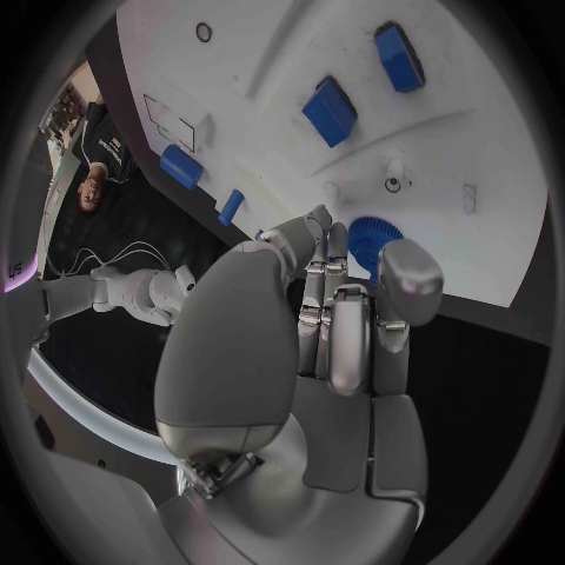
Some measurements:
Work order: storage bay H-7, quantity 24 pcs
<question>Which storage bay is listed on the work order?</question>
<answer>Bay H-7</answer>
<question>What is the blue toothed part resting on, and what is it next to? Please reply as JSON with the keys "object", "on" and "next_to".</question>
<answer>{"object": "blue toothed part", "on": "white table", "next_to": "robot hand's fingers"}</answer>
<question>Does the camera see the blue gear near (372, 241) from a shorter distance than the point at (201, 250)? Return a boolean.</question>
<answer>true</answer>
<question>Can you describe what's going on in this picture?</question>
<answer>A grey robotic hand is seen up close through a round fisheye view, reaching toward a white table with several blue parts on it. Another robot arm and a person in a dark top are visible off to the left.</answer>
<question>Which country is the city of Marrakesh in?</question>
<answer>Marrakesh is in Morocco.</answer>
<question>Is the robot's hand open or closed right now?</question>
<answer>The hand looks partly open, with its fingers extended rather than clenched into a fist.</answer>
